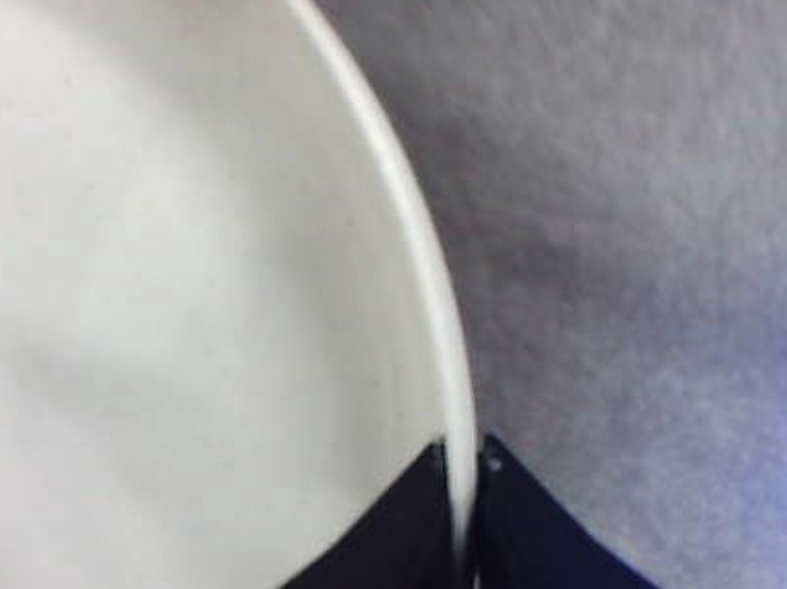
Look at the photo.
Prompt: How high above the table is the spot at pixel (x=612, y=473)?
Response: ~0 mm

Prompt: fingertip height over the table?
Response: ~45 mm

